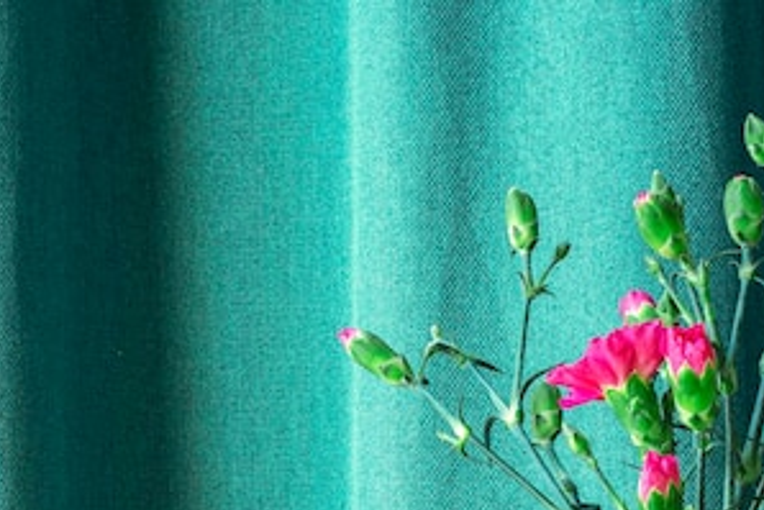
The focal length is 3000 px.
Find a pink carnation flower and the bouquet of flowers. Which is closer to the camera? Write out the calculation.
Pink carnation flower: at (611, 362), depth ≈ 102.8 cm
Bouquet of flowers: at (724, 493), depth ≈ 114.3 cm
Compare the depths: 102.8 < 114.3
Closer to the camera: pink carnation flower
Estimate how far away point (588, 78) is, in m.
1.26
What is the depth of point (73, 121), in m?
1.36
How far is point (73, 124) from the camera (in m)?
1.36
